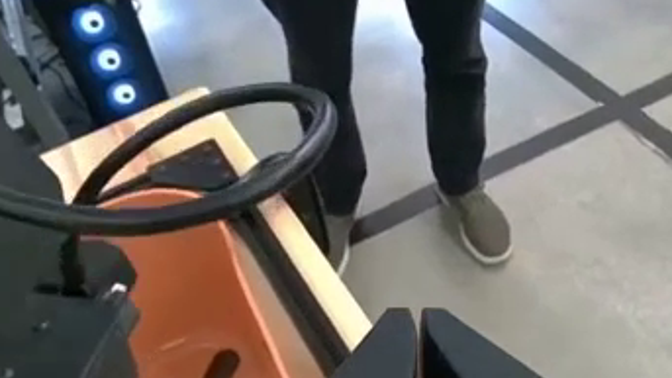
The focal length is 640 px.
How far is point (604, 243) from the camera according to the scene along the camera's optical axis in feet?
4.807

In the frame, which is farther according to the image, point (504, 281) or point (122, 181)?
point (504, 281)

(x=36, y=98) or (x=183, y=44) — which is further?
(x=183, y=44)

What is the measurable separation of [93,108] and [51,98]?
12.4 cm

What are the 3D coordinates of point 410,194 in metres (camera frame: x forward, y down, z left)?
(1.688, 0.017, -0.199)

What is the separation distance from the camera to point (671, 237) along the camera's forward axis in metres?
1.442

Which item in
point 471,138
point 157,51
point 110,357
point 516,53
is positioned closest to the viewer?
point 110,357

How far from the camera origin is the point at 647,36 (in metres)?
2.023

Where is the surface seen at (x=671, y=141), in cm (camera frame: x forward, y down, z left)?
(167.1, -12.6, -89.7)

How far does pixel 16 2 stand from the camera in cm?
163.5

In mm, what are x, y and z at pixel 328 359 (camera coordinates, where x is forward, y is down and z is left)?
(384, 104, 4)

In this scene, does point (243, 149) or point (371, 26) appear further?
point (371, 26)

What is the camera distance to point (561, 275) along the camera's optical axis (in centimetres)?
142.1

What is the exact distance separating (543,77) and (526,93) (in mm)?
96

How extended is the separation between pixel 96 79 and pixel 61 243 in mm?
1882

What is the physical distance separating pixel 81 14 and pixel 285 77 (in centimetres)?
66.2

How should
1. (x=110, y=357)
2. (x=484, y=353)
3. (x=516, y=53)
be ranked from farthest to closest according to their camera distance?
(x=516, y=53), (x=110, y=357), (x=484, y=353)

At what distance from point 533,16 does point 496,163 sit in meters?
0.768

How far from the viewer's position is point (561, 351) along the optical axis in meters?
1.282

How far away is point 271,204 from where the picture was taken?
500mm

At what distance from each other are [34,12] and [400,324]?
1955 millimetres

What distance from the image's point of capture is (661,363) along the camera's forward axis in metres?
1.226

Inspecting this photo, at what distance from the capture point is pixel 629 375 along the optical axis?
1221mm
